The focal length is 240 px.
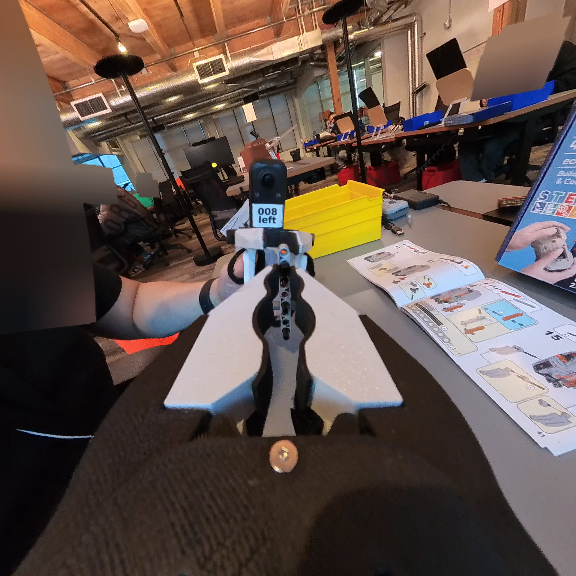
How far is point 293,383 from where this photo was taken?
27.2cm

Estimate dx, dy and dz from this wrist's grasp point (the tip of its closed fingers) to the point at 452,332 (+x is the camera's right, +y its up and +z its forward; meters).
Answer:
(0.180, -0.062, 0.109)

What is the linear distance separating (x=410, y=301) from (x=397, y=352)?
280mm

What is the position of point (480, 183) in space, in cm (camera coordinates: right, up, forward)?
(51.5, 27.9, 64.8)

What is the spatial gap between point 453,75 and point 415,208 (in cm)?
221.7

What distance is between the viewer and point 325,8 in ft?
15.231

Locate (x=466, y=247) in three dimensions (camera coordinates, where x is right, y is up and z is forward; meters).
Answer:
(0.301, 0.069, 0.407)

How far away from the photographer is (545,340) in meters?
0.231

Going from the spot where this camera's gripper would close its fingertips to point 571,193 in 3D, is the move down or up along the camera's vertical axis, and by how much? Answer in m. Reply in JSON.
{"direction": "up", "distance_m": 0.083}

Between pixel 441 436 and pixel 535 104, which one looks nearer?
pixel 441 436

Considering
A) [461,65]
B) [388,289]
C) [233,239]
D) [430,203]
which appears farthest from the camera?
[461,65]

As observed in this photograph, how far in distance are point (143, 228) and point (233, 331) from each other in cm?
357.6

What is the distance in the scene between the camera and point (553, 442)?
0.168 m

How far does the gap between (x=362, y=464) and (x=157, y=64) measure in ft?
22.208

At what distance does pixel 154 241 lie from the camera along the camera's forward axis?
11.143 feet

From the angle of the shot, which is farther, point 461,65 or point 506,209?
point 461,65

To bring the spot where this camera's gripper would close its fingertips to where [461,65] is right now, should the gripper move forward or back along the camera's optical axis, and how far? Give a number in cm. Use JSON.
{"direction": "forward", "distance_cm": 168.1}

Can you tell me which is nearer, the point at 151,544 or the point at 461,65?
the point at 151,544

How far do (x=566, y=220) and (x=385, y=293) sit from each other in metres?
0.196

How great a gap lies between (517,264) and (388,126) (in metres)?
4.266

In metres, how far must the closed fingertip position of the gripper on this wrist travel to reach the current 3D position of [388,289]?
0.240

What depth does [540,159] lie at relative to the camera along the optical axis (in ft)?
8.926

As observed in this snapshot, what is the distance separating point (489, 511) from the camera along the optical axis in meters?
0.046

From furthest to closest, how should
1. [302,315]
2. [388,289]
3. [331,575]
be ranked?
[388,289], [302,315], [331,575]

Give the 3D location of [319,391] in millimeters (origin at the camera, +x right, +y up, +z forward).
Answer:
(9, -30, 69)

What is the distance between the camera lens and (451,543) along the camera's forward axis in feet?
0.130

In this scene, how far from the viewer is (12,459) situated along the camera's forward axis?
0.180 m
